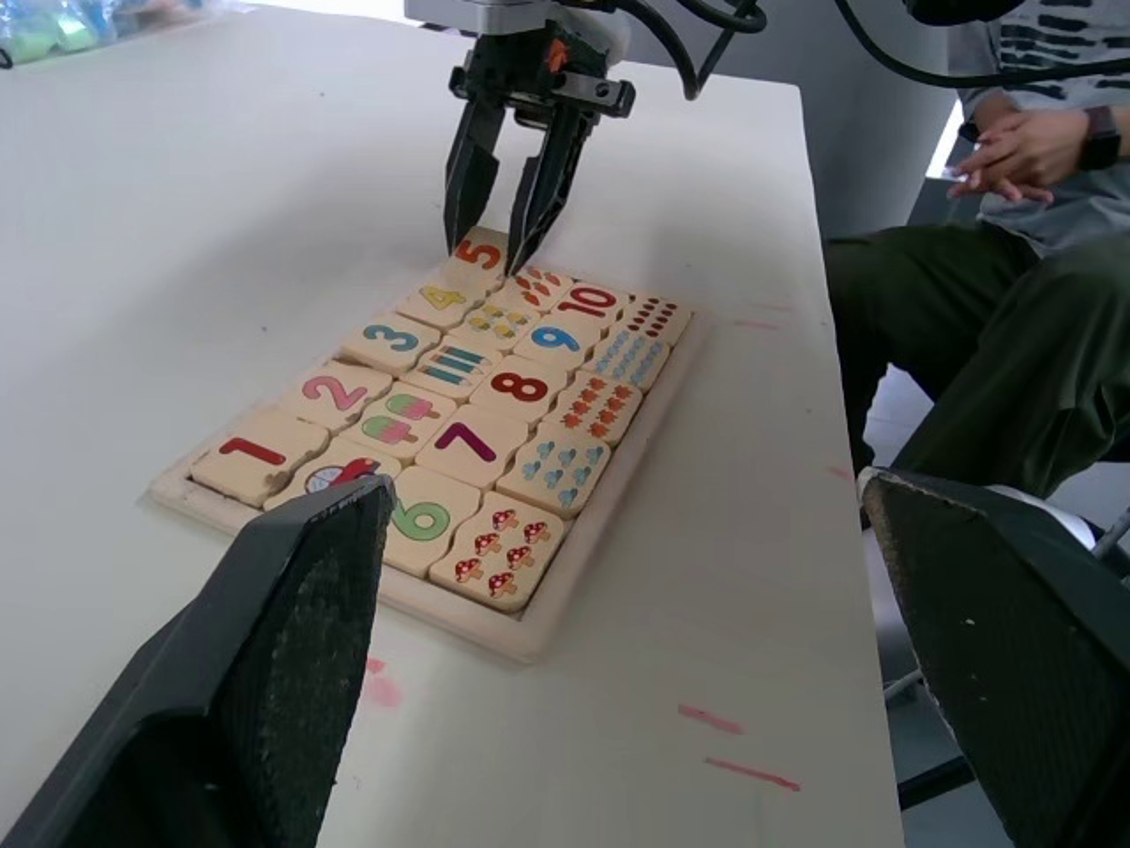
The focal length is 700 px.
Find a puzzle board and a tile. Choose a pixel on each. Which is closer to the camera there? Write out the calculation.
Puzzle board: at (507, 401), depth: about 25.1 cm
Tile: at (504, 548), depth: about 19.9 cm
Compare the depths: 19.9 < 25.1
Closer: tile
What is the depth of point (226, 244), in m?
0.329
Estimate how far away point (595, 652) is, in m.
0.181
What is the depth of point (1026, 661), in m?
0.069
